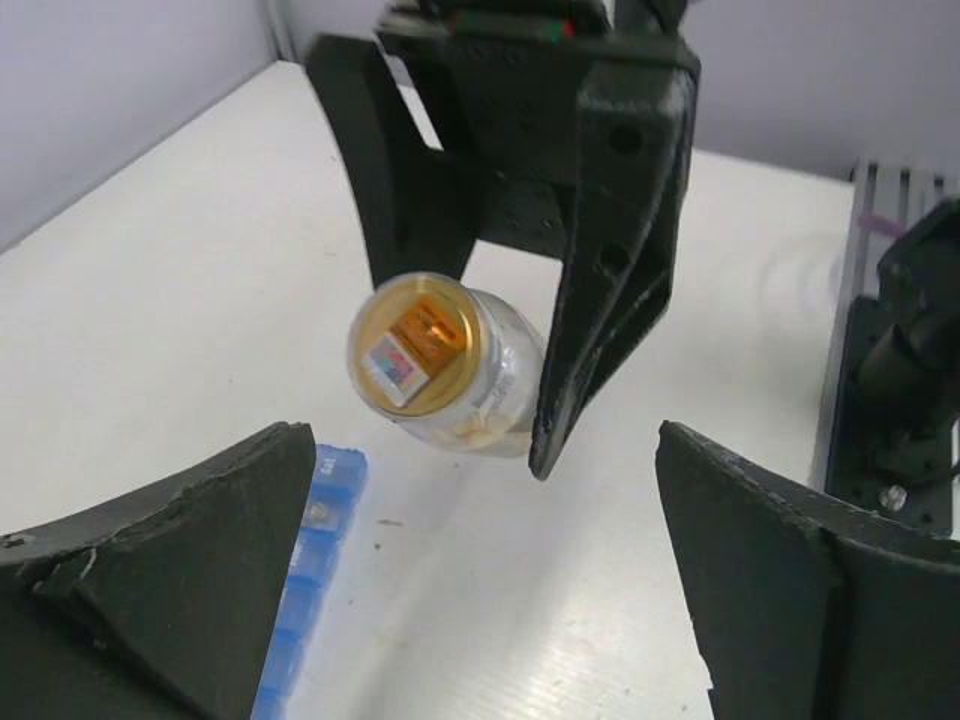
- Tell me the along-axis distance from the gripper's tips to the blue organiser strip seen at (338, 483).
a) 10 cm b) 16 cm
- a) 10 cm
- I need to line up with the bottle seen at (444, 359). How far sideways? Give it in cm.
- Left 1 cm.
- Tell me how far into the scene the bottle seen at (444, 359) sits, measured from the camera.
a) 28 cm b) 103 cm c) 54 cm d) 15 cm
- d) 15 cm
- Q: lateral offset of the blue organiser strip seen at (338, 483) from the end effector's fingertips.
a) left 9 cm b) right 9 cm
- a) left 9 cm
